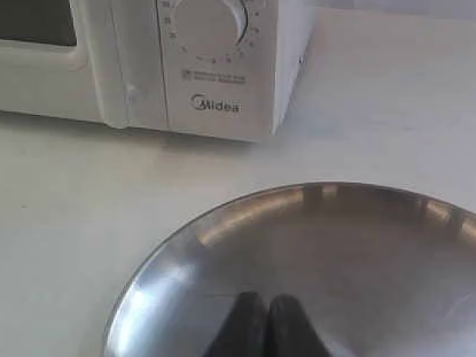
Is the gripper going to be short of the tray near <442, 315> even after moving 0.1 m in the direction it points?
Yes.
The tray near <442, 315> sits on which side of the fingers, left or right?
It's right for the tray near <442, 315>.
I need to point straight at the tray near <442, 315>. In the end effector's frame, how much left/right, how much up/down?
Shift 0.094 m right and 0.096 m down.
